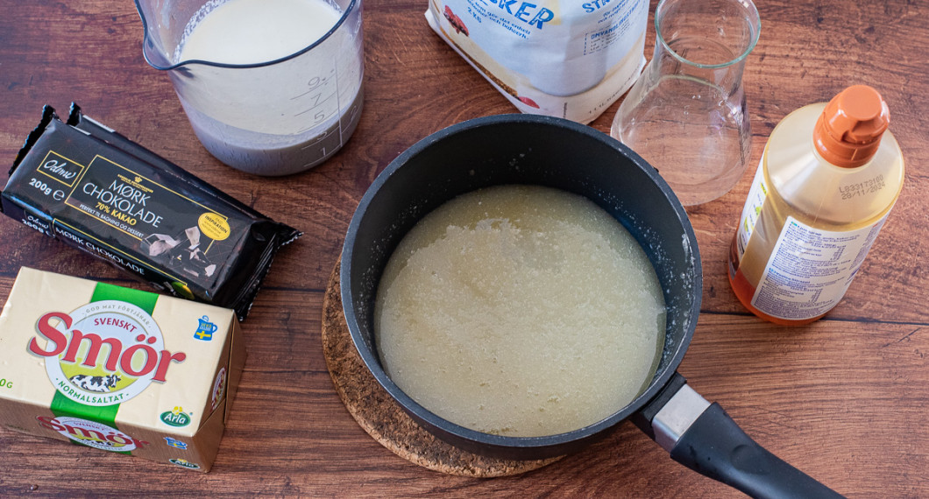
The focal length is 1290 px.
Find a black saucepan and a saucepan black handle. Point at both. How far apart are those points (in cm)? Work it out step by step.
Black saucepan: pixel (634, 212), depth ≈ 74.6 cm
Saucepan black handle: pixel (721, 447), depth ≈ 64.1 cm
Difference in the image plane ≈ 12.3 cm
Depth difference = 74.6 − 64.1 = 10.5 cm
Distance = √(difference in the image plane² + depth difference²) = √(12.3² + 10.5²) = 16.2 cm
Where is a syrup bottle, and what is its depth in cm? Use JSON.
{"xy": [816, 206], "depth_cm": 67.3}
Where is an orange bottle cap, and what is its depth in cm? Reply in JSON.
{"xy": [851, 126], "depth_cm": 62.8}
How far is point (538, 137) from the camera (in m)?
0.74
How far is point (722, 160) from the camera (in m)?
0.80
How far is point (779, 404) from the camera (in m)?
0.75
